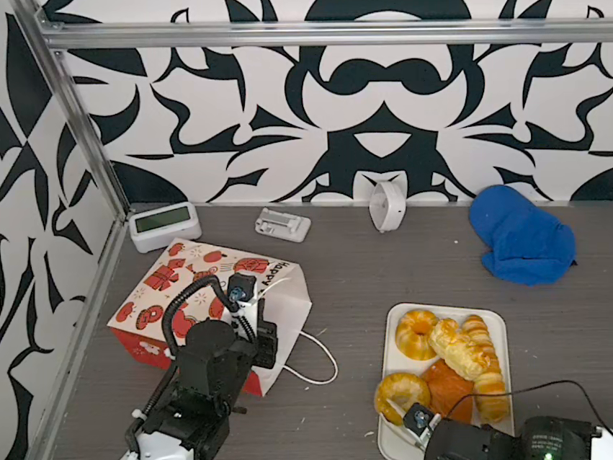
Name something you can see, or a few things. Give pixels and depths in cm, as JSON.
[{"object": "yellow fake bread bun", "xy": [416, 331], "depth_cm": 97.9}, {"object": "blue cap", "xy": [529, 245], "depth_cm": 114.1}, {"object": "white digital clock", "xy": [155, 228], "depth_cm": 112.2}]
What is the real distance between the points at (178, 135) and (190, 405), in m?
0.682
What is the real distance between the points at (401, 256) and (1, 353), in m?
0.729
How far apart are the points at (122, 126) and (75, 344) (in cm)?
44.8
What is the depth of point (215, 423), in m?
0.632
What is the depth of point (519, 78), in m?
1.050
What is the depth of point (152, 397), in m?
0.643
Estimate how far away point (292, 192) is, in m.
1.250
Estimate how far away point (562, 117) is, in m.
1.120
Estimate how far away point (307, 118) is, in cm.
111.8
